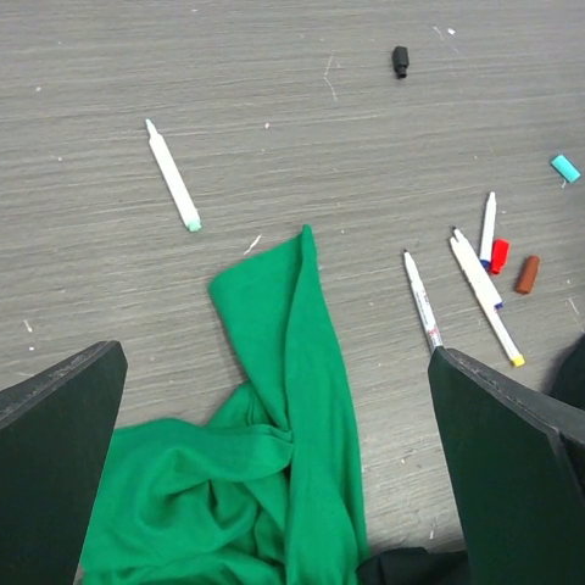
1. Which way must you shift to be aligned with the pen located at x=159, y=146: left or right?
left
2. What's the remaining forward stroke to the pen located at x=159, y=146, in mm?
306
